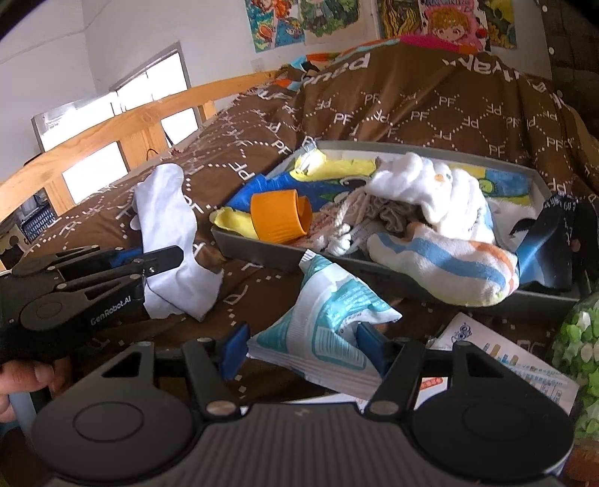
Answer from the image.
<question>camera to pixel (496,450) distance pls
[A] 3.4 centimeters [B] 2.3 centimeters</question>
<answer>A</answer>
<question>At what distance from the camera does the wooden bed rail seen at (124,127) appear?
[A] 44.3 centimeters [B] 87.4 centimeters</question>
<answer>A</answer>
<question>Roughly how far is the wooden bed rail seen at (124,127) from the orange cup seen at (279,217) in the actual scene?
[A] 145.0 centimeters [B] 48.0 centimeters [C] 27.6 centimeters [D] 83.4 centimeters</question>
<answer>B</answer>
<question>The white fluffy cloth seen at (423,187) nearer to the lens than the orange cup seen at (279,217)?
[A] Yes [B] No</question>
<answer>A</answer>
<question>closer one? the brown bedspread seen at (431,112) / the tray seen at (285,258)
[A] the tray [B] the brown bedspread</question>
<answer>A</answer>
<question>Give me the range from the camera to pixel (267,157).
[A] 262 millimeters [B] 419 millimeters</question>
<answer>B</answer>
